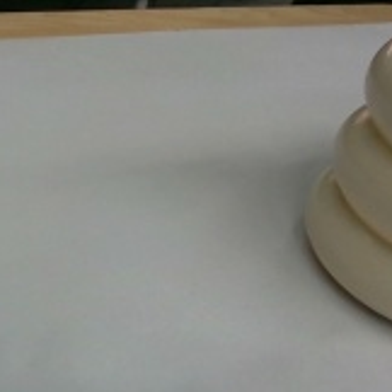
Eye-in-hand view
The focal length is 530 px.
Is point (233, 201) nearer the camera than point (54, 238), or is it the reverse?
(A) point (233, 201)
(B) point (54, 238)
(B) point (54, 238)
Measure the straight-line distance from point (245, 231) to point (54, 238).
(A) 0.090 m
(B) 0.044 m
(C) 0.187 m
(A) 0.090 m
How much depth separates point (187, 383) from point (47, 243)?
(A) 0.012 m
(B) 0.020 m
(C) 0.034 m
(C) 0.034 m
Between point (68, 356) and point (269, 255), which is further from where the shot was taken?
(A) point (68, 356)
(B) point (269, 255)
(B) point (269, 255)
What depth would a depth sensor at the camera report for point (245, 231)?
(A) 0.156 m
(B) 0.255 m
(B) 0.255 m
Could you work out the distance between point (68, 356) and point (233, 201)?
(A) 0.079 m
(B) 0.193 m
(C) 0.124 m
(C) 0.124 m
